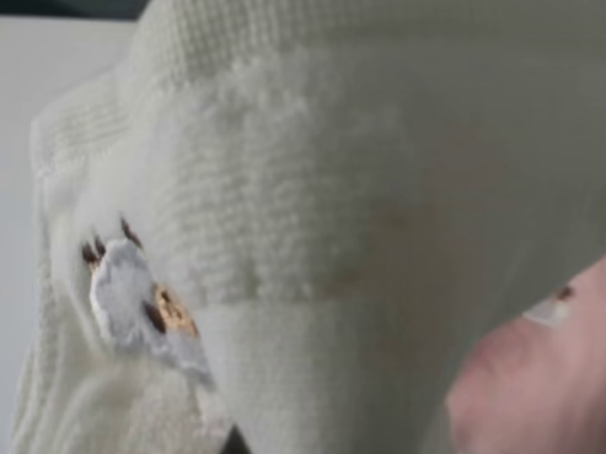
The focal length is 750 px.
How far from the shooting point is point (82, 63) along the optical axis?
1.764ft

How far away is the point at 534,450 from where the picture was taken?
334 mm

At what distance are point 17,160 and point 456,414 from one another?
1.266ft

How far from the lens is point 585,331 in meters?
0.329

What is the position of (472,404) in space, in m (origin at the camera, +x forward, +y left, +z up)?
(0.356, -0.080, -0.084)

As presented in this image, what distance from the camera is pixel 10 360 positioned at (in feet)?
1.796

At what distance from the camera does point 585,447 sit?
31.6 cm

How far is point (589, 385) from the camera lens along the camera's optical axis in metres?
0.324

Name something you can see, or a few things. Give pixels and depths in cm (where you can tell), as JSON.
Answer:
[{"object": "pink towel", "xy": [575, 399], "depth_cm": 32.7}, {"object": "cream towel", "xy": [311, 228]}]

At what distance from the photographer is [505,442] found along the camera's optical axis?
0.343 m

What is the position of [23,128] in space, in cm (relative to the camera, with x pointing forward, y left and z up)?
(57.1, 21.2, 7.5)

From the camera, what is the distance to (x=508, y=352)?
349mm
